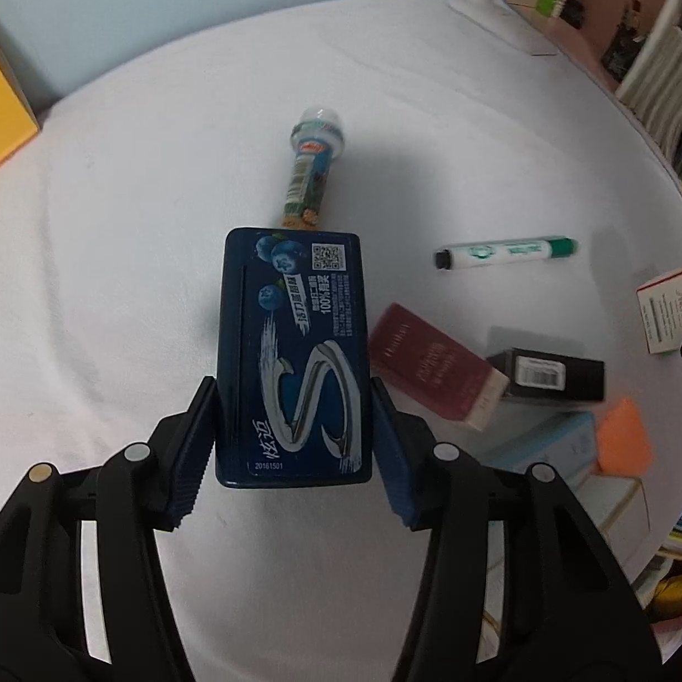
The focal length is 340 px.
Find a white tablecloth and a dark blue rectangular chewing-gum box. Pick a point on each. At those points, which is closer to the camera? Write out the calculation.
White tablecloth: pixel (69, 321), depth ≈ 17.6 cm
Dark blue rectangular chewing-gum box: pixel (293, 359), depth ≈ 10.6 cm
Depths: 10.6 < 17.6
Closer to the camera: dark blue rectangular chewing-gum box
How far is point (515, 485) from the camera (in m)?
0.062
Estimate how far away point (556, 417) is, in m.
0.144
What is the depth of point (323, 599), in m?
0.125
